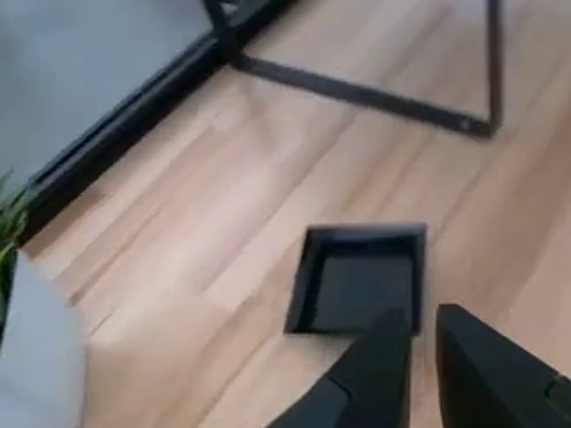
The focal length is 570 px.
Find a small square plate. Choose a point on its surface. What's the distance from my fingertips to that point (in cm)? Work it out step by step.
Where the fingertips would meet: pixel (425, 335), depth: about 11.0 cm
Small square plate: pixel (361, 271), depth: about 28.7 cm
Ahead = object depth - fingertip depth = 28.7 - 11.0 = 17.7 cm
Right of the fingertips: about -1.5 cm
Down from the fingertips: about -0.1 cm
Distance = sqrt(ahead^2 + right^2 + down^2) = sqrt(17.7^2 + (-1.5)^2 + (-0.1)^2) = 17.8 cm
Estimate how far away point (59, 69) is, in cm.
213.4
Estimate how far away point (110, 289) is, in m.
0.31
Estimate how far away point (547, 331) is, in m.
0.25
